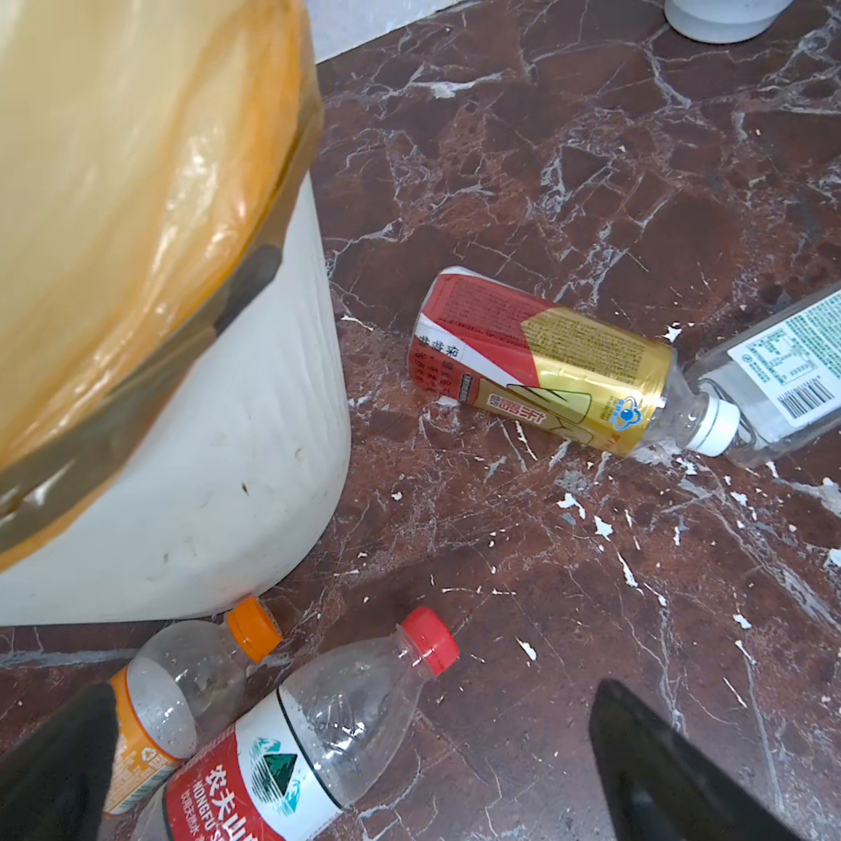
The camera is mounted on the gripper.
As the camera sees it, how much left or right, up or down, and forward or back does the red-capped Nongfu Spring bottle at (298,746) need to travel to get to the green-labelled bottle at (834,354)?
30.2 cm to the right, 17.9 cm up, 5.2 cm forward
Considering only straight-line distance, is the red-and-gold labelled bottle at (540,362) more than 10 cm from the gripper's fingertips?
Yep
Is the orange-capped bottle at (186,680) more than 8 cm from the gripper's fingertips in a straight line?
Yep
